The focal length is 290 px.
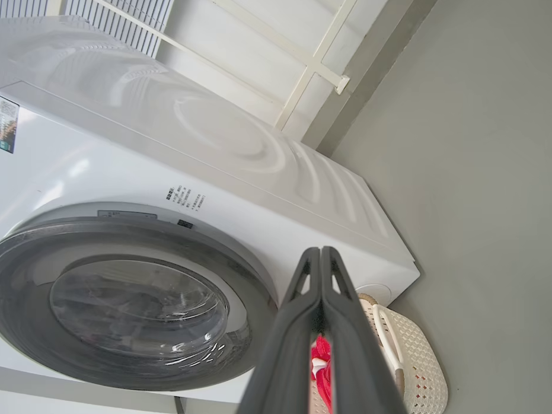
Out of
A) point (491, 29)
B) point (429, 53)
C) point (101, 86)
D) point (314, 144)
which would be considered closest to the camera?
point (101, 86)

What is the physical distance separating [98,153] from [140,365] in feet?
1.603

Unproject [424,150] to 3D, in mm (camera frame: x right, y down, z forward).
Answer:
(390, -149, 744)

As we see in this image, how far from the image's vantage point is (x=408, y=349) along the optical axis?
421 millimetres

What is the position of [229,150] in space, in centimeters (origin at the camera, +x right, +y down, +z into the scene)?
(-8.5, -10.3, 56.5)

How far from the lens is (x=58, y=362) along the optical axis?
1.895 feet

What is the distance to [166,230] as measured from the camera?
1.386 ft

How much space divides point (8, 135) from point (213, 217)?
264 mm

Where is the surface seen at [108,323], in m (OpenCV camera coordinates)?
(-0.339, 0.238, 0.614)

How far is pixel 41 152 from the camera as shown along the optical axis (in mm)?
405

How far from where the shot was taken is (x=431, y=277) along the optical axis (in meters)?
0.558

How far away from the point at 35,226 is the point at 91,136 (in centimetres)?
14.6

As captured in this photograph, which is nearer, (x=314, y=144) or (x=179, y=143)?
(x=179, y=143)

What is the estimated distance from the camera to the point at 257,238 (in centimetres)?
48.2

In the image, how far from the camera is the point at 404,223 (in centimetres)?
69.8

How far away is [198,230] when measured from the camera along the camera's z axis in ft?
1.538

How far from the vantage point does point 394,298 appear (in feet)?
1.930

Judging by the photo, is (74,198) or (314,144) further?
(314,144)

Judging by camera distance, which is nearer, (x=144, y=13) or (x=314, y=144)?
(x=144, y=13)

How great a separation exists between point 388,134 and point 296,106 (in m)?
0.598

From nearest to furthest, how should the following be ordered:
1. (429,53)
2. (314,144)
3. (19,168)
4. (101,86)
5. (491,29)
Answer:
(19,168) < (101,86) < (491,29) < (429,53) < (314,144)

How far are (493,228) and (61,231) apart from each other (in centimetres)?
67.3

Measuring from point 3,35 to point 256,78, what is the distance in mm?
986
